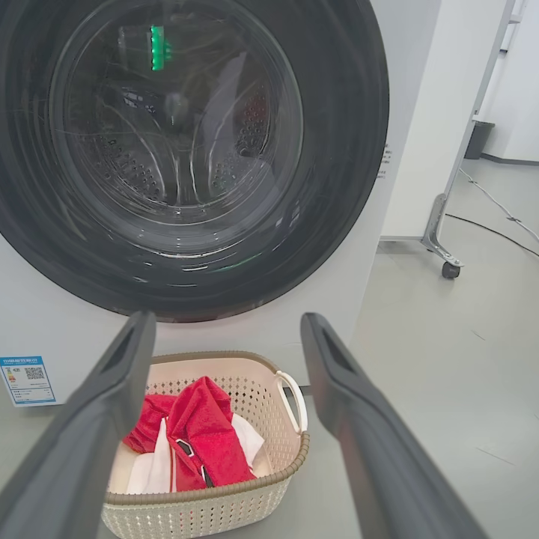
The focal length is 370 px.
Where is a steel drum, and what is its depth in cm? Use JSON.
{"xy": [144, 165], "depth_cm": 46.4}
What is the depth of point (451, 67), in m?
0.959
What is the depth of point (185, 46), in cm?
39.8
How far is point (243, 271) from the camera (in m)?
0.482
